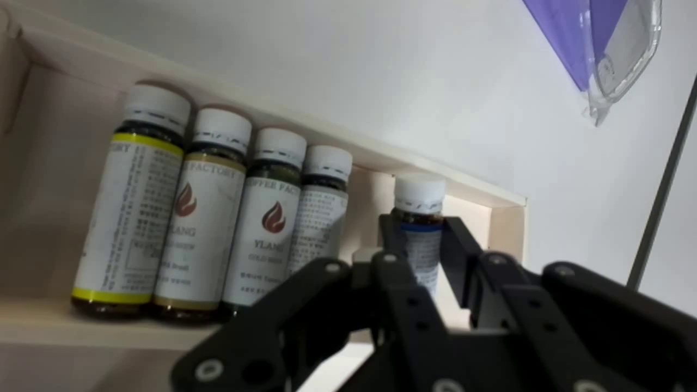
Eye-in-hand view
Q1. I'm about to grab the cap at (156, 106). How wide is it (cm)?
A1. 1.4

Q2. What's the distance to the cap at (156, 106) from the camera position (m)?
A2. 0.145

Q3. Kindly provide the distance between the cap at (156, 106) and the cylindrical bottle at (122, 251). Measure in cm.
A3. 5.3

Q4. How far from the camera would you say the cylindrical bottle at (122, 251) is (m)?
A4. 0.130

